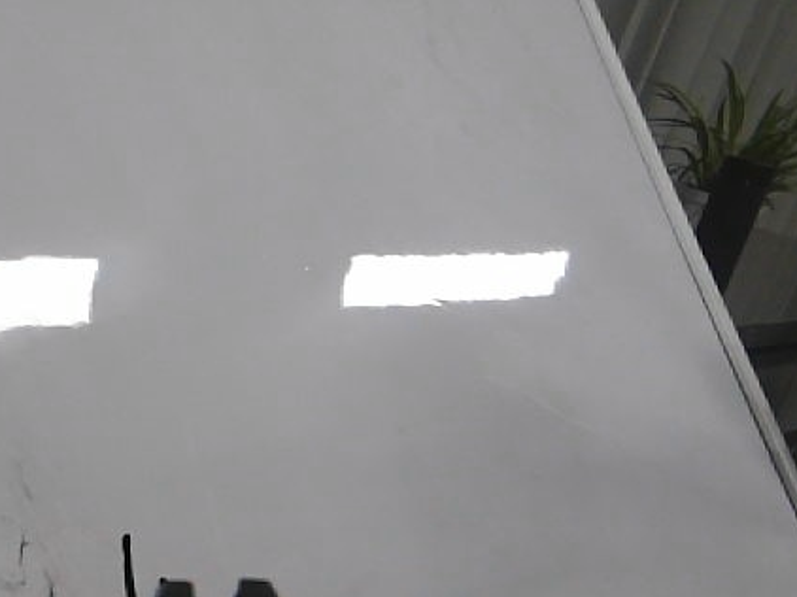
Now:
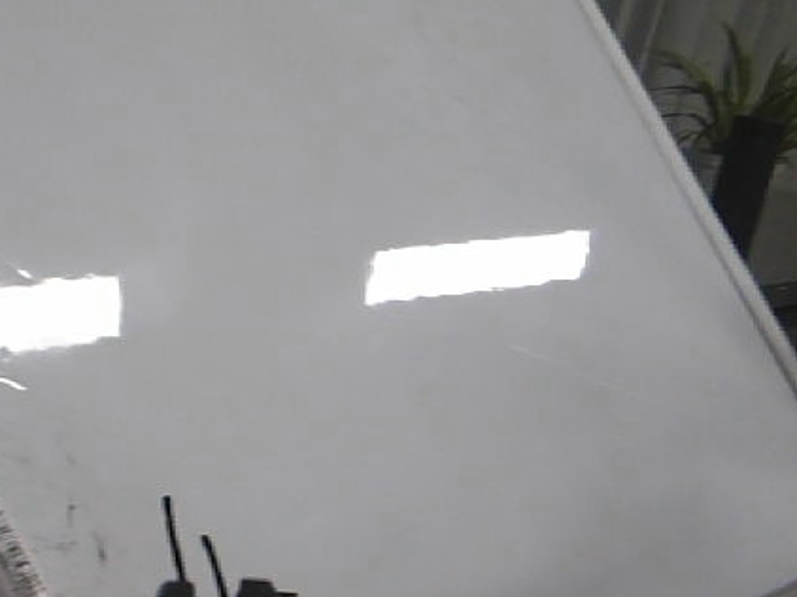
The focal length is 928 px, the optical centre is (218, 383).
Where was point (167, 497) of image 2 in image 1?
[126, 536]
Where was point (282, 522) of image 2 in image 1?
[243, 566]
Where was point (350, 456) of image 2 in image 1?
[319, 498]
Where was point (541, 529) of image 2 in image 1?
[505, 583]
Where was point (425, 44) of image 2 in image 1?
[430, 65]
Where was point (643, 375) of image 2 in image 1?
[619, 425]
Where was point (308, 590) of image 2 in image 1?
out of view
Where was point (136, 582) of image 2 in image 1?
out of view
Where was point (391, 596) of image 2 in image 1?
out of view
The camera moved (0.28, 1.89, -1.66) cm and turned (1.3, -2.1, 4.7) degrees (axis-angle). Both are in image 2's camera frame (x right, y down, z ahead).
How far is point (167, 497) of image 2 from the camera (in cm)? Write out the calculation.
Same point in image 1: (126, 536)
Lens distortion: small
With the camera's turn undone = (126, 536) rotated by (-1.3, 2.1, -4.7) degrees = (174, 563)
Parallax in y = 563 − 497 = 66 px
Pixels from centre = 563 − 383 = 180 px
Depth = (focal length × move down − pixels from centre × move ahead) / parallax = (928 × 1.89 − 180 × (-1.66)) / 66 = (1753.92 − (-298.8)) / 66 = 2052.72 / 66 = 31.1 cm
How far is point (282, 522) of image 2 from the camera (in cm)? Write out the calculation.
Same point in image 1: (243, 566)
Lens distortion: small
With the camera's turn undone = (243, 566) rotated by (-1.3, 2.1, -4.7) degrees = (293, 584)
Parallax in y = 584 − 522 = 62 px
Pixels from centre = 584 − 383 = 201 px
Depth = (focal length × move down − pixels from centre × move ahead) / parallax = (928 × 1.89 − 201 × (-1.66)) / 62 = (1753.92 − (-333.66)) / 62 = 2087.58 / 62 = 33.7 cm
